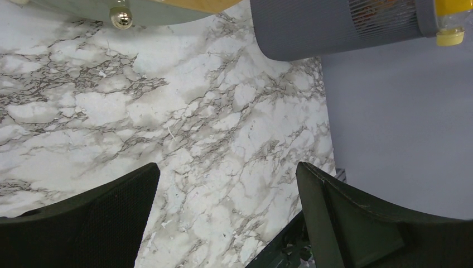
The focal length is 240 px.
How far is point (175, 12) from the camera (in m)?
0.28
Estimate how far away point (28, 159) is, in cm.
24.7
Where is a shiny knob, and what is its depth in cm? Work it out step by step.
Pixel: (120, 13)
Opposite edges: (110, 18), (131, 18)
Span in the image = 131 − 110 = 21 px
True span ≈ 2.1 cm
Distance = focal length × true span / span in the image = 240 × 2.1 / 21 = 24.0 cm
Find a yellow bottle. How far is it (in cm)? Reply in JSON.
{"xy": [457, 14], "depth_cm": 32.9}
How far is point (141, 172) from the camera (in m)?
0.12
